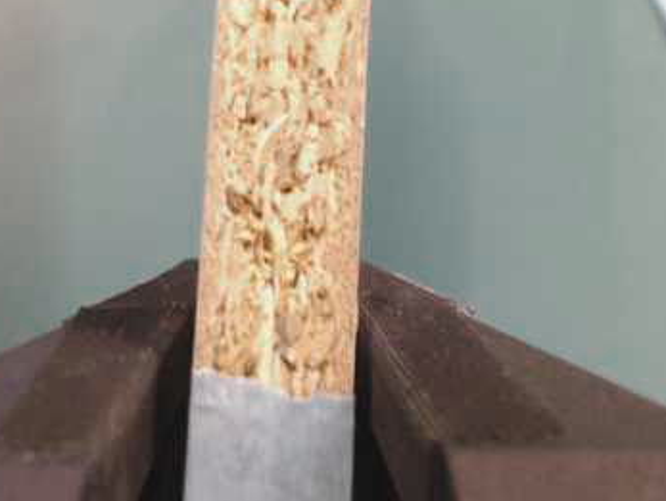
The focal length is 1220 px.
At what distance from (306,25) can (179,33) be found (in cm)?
11.0

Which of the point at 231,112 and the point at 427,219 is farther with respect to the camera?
the point at 427,219

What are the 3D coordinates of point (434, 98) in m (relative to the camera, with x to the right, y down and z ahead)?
(0.019, -0.028, 0.232)

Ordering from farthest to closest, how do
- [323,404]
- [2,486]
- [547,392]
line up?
[323,404] → [547,392] → [2,486]

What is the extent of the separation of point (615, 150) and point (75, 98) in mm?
101

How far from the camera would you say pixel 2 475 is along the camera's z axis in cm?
7.6

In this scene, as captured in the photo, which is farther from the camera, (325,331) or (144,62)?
(144,62)

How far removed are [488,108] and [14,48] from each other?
3.51 inches

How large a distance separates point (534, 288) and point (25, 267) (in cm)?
9.0

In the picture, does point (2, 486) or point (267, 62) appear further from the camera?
point (267, 62)

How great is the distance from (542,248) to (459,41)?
0.04 m

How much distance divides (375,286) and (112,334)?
3.4 cm

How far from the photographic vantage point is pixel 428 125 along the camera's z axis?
0.23 m

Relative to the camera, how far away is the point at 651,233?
229 mm

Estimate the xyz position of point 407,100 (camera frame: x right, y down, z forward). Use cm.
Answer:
(1.4, -2.8, 23.0)

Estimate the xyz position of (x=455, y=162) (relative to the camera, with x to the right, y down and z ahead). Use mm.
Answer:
(23, -16, 228)

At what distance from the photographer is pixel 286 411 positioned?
11.5 centimetres

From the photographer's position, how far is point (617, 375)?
0.22 metres

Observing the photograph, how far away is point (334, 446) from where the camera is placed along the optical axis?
11.6 cm

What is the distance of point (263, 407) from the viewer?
4.52 inches

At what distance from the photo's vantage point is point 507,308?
0.22m

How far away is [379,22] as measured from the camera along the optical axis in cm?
23.6

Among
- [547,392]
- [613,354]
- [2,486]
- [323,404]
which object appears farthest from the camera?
[613,354]
